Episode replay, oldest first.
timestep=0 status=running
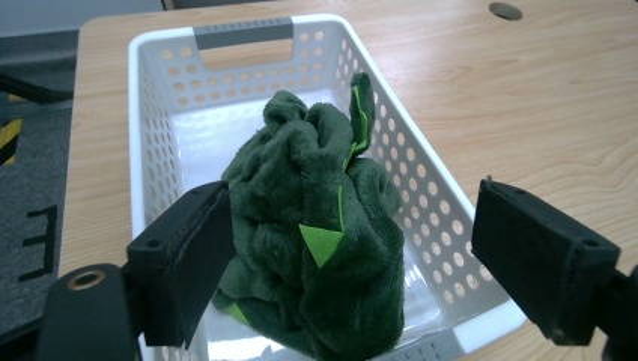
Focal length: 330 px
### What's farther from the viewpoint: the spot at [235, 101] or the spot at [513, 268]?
spot at [235, 101]

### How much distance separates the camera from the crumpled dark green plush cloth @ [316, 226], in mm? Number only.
138

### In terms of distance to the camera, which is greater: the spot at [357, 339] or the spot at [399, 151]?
spot at [399, 151]

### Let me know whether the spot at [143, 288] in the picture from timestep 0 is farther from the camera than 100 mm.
no

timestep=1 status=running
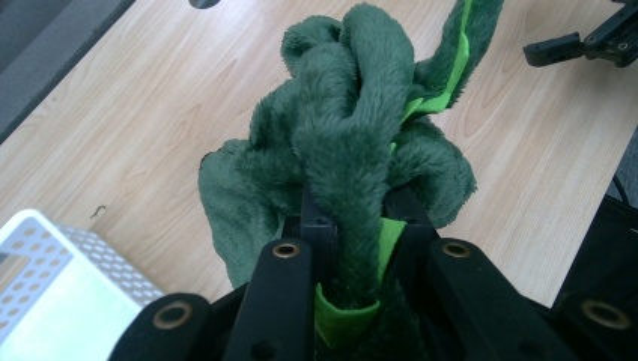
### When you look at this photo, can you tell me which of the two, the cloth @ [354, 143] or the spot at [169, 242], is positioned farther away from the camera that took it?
spot at [169, 242]

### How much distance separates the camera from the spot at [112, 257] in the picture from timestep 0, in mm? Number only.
223

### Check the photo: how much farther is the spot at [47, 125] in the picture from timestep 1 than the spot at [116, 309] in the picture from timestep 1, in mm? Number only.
76

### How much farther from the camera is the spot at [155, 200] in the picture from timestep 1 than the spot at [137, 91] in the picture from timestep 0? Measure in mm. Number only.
142

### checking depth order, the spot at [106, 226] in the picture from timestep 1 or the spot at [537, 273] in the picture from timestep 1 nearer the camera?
spot at [537, 273] in the picture from timestep 1

